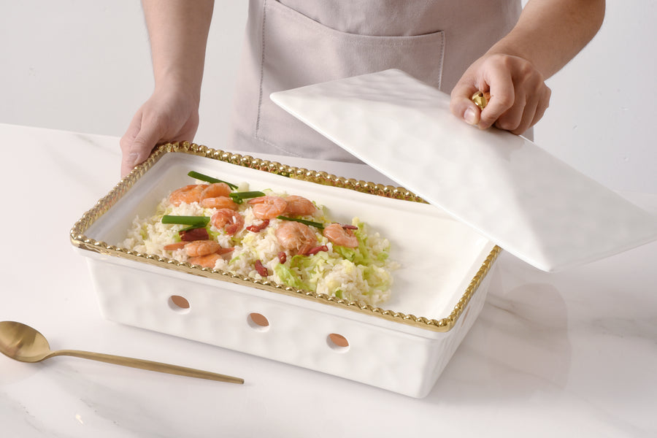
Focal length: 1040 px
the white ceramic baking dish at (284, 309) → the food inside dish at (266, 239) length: 9.2 cm
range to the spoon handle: 89.1 cm
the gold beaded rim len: 34.4 cm
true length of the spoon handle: 16.5 cm
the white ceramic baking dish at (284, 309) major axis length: 36.2 cm
